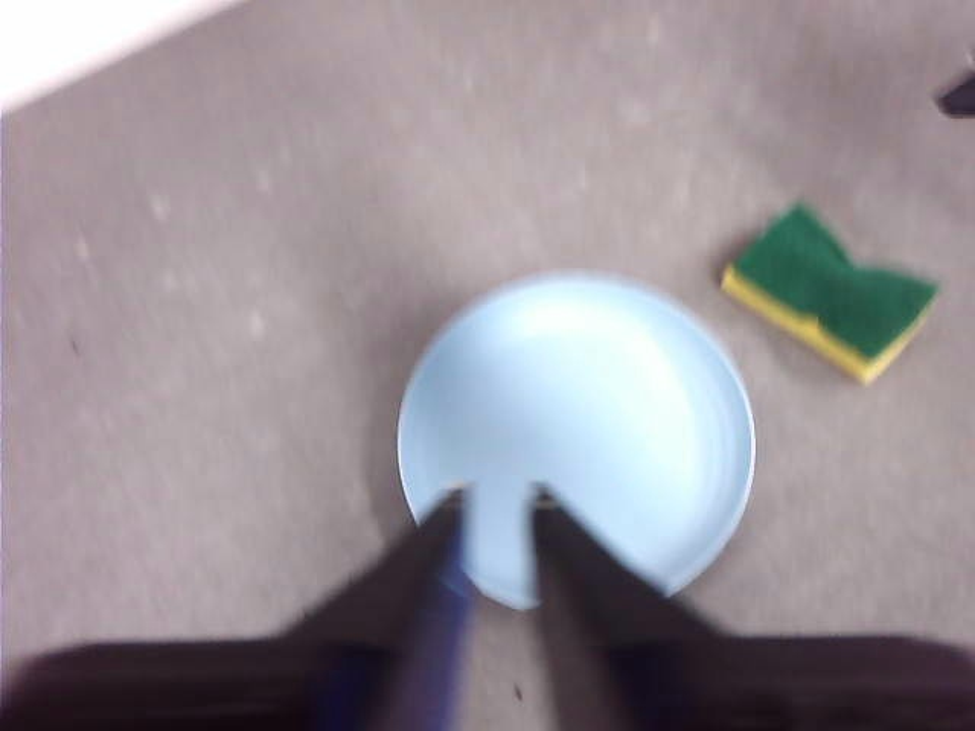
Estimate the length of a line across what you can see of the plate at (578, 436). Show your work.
Real size ≈ 20.3 cm
Opposite edges: (397, 456), (752, 422)
Size in pixels = √((752 − 397)² + (456 − 422)²) = 357 px
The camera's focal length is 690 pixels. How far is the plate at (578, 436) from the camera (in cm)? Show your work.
Depth = focal length × real size ÷ size in pixels = 690 × 20.3 ÷ 357 = 39.2 cm
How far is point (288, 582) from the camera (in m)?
0.399
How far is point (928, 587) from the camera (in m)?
0.360
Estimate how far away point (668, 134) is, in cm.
52.2
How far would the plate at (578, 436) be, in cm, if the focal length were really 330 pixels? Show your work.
Depth = focal length × real size ÷ size in pixels = 330 × 20.3 ÷ 357 = 18.8 cm
